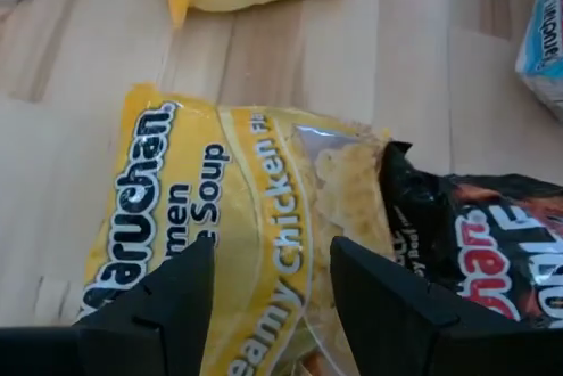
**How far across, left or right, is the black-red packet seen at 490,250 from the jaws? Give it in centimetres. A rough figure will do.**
Approximately 7 centimetres right.

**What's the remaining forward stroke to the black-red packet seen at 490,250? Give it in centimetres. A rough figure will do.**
Around 1 centimetre forward.

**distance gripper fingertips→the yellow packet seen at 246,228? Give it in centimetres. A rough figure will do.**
That's about 1 centimetre.

